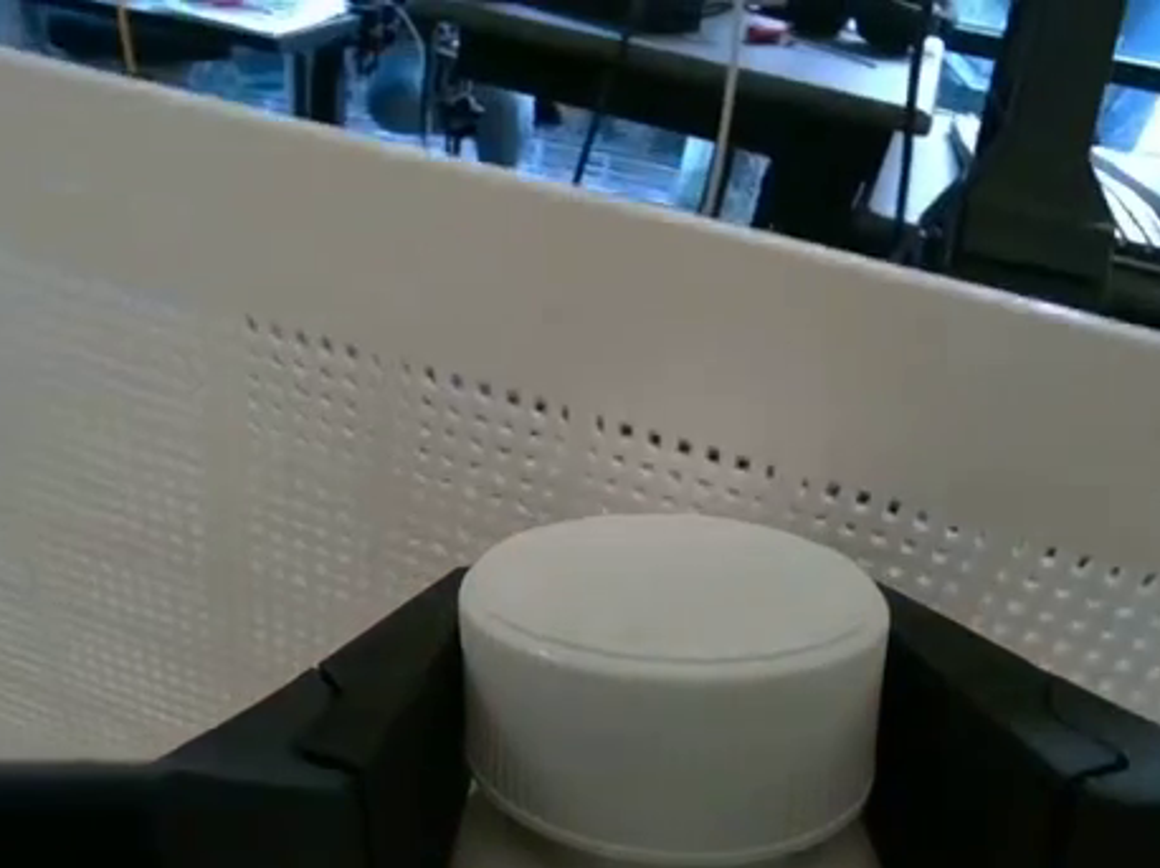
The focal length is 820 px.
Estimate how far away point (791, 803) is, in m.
0.08
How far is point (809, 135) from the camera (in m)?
0.64
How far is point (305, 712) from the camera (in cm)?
6.6
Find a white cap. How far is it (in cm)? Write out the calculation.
Location: (674, 633)
Edges: (467, 690), (877, 690)
Size in the image = 877 − 467 = 410 px
Real size ≈ 4.0 cm
Distance from the camera = focal length × real size ÷ size in the image = 820 × 4.0 ÷ 410 = 8.0 cm
